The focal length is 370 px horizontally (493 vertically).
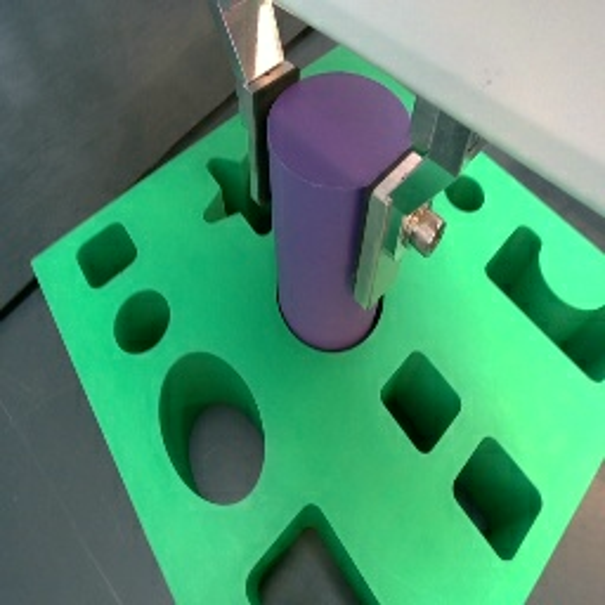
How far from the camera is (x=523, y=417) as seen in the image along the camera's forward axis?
15.5 centimetres

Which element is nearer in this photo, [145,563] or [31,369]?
[145,563]

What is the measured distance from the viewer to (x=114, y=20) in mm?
259

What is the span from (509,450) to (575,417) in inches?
1.29

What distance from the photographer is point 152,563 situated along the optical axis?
0.591 ft

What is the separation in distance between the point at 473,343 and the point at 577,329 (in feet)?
0.222

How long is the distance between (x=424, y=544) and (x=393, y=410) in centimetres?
6.7

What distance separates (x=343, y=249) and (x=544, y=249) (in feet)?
0.427

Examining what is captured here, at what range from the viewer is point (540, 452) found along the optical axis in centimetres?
15.0

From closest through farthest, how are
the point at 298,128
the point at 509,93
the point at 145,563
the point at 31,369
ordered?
the point at 509,93 → the point at 298,128 → the point at 145,563 → the point at 31,369

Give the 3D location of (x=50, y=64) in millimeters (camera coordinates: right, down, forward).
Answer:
(-160, -118, 240)

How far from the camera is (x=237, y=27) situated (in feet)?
0.400

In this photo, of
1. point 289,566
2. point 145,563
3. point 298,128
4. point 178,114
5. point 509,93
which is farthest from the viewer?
point 178,114

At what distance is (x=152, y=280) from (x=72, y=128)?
0.131 metres

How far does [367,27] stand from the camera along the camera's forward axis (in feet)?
0.250

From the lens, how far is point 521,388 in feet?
0.526

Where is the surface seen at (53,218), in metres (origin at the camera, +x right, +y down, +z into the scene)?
(-0.163, -0.044, 0.247)

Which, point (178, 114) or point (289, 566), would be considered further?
point (178, 114)

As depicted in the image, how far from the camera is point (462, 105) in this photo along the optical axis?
0.221ft

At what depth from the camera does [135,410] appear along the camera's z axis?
0.159 meters

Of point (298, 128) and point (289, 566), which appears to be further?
point (289, 566)

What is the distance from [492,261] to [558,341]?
0.165 ft

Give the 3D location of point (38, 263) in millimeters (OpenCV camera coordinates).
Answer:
(-134, -16, 191)
